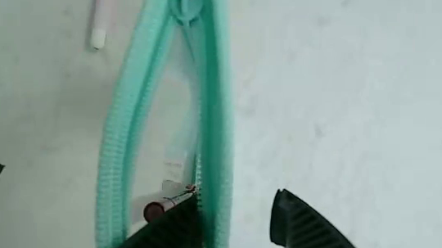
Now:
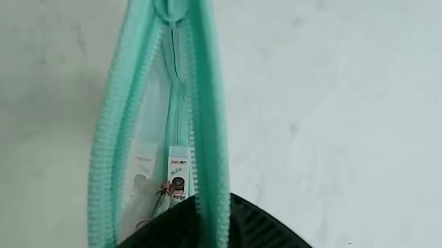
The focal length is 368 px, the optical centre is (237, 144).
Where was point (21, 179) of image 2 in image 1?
[53, 187]
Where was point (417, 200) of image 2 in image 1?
out of view
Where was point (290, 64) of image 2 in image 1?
[316, 65]
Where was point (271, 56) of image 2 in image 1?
[296, 57]
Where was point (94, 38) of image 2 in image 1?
[119, 45]
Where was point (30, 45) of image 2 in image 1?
[58, 55]
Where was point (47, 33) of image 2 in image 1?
[74, 43]
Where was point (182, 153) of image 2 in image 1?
hidden
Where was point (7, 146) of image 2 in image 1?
[39, 155]
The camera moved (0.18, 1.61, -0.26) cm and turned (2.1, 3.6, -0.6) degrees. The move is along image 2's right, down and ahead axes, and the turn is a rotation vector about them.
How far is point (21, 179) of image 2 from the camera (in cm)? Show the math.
Same point in image 1: (53, 187)
Lens distortion: small
Corrected for the turn = (53, 187) rotated by (-2.1, -3.6, 0.6) degrees = (22, 200)
Shift in y = 200 − 179 = 21 px
Pixels from centre = 200 − 144 = 56 px
Depth = (focal length × move down − pixels from centre × move ahead) ÷ shift = (368 × 1.61 − 56 × (-0.26)) ÷ 21 = (592.48 − (-14.56)) ÷ 21 = 607.04 ÷ 21 = 28.9 cm
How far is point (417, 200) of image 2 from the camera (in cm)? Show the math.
Same point in image 1: out of view, so can't triangulate
Depth by eye ≈ 34.7 cm
